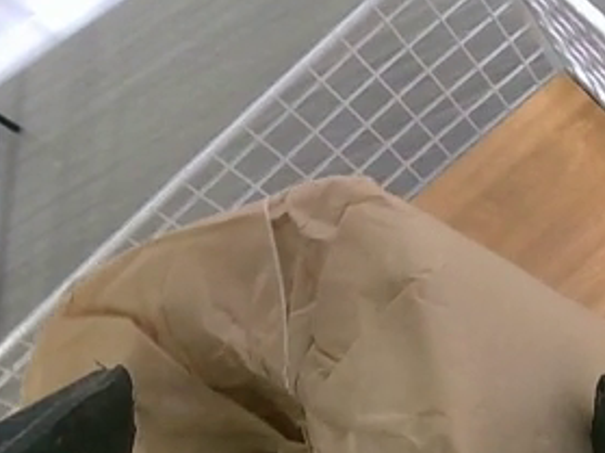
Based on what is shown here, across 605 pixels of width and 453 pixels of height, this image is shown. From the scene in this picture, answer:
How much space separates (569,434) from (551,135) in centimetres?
16.0

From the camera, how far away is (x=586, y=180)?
0.258 metres

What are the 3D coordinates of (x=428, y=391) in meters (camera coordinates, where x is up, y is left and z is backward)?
(-0.024, -0.018, -0.121)

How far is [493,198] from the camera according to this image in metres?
0.276

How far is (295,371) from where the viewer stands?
0.135m

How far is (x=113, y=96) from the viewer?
480 millimetres

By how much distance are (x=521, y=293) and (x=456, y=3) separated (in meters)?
0.226

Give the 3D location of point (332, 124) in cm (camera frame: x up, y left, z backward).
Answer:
(4.2, -1.3, -36.0)

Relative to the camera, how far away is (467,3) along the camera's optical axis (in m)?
0.342

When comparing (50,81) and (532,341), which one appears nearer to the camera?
(532,341)

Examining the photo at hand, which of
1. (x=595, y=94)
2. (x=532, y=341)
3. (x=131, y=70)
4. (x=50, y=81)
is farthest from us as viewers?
(x=50, y=81)

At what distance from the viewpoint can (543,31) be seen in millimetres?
271

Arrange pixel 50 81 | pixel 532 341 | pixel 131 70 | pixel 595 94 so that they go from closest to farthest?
pixel 532 341, pixel 595 94, pixel 131 70, pixel 50 81

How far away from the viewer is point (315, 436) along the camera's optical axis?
12.9 cm

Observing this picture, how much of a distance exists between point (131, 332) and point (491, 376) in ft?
0.213

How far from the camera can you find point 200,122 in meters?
0.418

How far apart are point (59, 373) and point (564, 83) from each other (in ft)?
0.637

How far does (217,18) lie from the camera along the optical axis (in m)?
0.450

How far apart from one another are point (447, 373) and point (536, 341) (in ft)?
0.078

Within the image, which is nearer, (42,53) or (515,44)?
(515,44)

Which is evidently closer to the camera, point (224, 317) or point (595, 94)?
point (224, 317)

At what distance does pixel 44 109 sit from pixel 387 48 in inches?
9.70

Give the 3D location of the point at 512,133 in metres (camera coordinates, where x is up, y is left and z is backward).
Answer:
(0.031, -0.071, -0.284)
